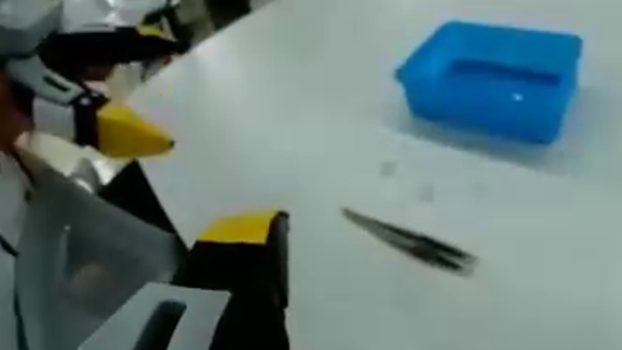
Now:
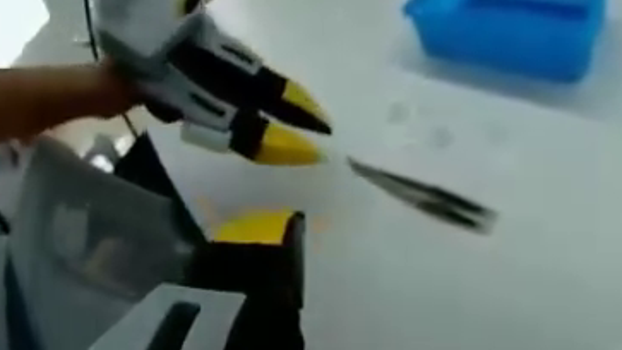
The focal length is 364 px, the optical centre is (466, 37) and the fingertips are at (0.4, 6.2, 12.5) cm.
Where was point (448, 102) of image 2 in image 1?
[434, 160]
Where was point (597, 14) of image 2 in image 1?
[569, 82]
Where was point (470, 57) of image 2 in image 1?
[454, 120]
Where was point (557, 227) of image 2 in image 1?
[533, 270]
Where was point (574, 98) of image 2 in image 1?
[548, 158]
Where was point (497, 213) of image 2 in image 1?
[478, 258]
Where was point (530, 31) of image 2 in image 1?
[509, 100]
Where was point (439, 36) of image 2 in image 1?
[426, 100]
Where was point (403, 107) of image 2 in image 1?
[392, 164]
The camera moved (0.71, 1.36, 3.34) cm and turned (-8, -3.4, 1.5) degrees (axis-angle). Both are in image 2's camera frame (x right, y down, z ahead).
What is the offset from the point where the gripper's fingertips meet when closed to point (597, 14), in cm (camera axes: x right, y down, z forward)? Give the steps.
Match in image 1: (569, 82)
Lens distortion: too large to triangulate
Depth by eye: about 27.3 cm
Right of the camera: about 10.3 cm
Down from the camera: about -1.8 cm
From the fingertips = (right, down, depth) - fingertips = (10.3, -1.8, 27.3) - (0.4, 6.2, 12.5) = (9.9, -8.0, 14.8) cm
Is that point where the fingertips would close? no
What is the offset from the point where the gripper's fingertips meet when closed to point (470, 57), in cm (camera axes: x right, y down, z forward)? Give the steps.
Match in image 1: (454, 120)
Lens distortion: too large to triangulate
Depth by eye: about 32.9 cm
Right of the camera = (x - centre x) * depth / focal length = (470 - 466) * 32.9 / 364 = 0.4 cm
Down from the camera = (y - centre y) * depth / focal length = (57 - 37) * 32.9 / 364 = 1.8 cm
From the fingertips = (right, down, depth) - fingertips = (0.4, 1.8, 32.9) - (0.4, 6.2, 12.5) = (0.0, -4.4, 20.4) cm
Is that point where the fingertips would close? no
